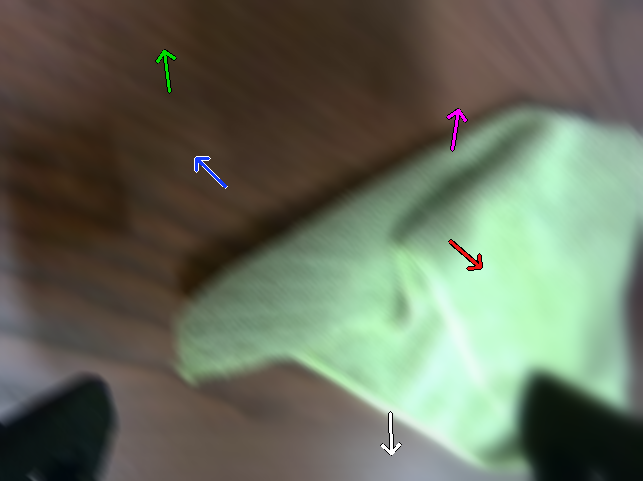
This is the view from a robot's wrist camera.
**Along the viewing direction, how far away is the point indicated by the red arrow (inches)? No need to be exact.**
approximately 7 inches

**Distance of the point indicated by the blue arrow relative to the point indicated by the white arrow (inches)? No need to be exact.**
approximately 7 inches

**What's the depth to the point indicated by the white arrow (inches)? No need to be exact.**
approximately 9 inches

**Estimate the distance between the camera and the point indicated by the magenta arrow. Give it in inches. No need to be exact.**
approximately 8 inches

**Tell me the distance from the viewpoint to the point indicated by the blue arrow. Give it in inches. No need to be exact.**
approximately 5 inches

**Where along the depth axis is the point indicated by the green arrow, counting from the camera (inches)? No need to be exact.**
approximately 5 inches

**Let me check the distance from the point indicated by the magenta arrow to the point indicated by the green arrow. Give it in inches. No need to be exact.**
approximately 5 inches

